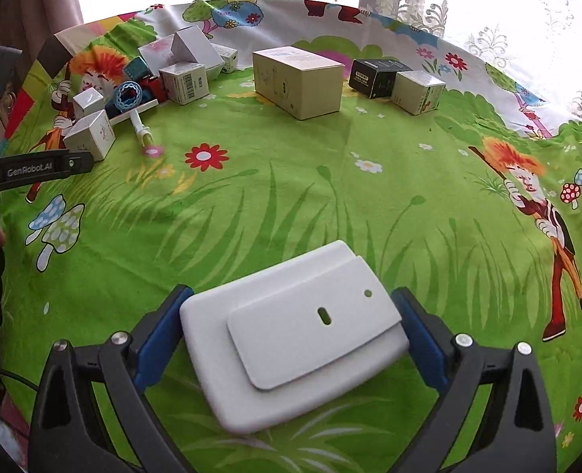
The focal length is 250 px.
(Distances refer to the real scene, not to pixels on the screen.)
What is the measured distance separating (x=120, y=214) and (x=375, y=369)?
0.179m

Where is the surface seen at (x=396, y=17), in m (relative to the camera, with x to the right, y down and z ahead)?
(0.188, -0.381, 0.273)

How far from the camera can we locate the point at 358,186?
0.524 feet

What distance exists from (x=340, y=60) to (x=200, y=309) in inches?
14.94

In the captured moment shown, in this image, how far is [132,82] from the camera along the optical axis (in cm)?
19.0

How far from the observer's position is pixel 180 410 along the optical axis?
8.5 cm

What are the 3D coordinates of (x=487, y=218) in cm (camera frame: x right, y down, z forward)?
(15.3, -1.1, 14.6)

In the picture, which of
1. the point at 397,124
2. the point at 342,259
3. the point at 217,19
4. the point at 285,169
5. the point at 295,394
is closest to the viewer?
the point at 295,394

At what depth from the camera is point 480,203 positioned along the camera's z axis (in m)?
0.155

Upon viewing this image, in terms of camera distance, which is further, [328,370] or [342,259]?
[342,259]

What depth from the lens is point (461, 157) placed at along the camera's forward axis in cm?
18.8

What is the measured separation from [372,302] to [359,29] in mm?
419

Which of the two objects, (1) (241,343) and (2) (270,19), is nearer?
(1) (241,343)

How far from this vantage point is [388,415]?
8.4 cm

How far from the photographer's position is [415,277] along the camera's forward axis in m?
0.122

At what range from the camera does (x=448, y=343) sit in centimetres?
6.7

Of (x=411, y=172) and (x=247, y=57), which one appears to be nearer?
(x=411, y=172)

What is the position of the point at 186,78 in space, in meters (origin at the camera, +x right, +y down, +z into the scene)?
(-0.118, -0.174, 0.215)

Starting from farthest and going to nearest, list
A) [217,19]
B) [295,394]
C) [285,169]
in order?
[217,19] > [285,169] > [295,394]

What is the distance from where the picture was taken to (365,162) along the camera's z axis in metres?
0.176

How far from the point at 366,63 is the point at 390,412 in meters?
0.314

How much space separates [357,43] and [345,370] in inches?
16.63

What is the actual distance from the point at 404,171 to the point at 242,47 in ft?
1.079
